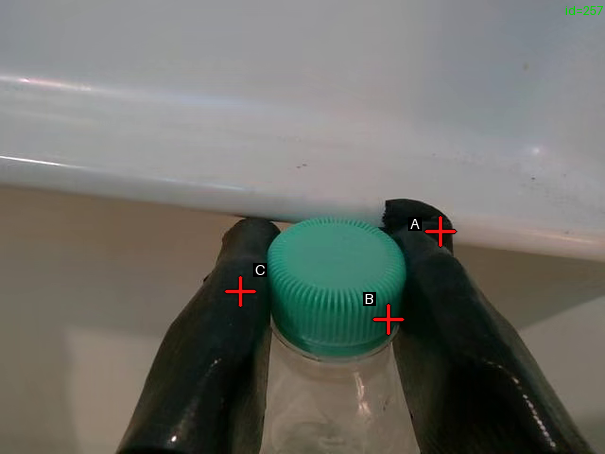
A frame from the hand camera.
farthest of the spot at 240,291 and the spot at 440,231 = spot at 440,231
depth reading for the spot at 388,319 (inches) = 2.9
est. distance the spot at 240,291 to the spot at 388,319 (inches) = 1.2
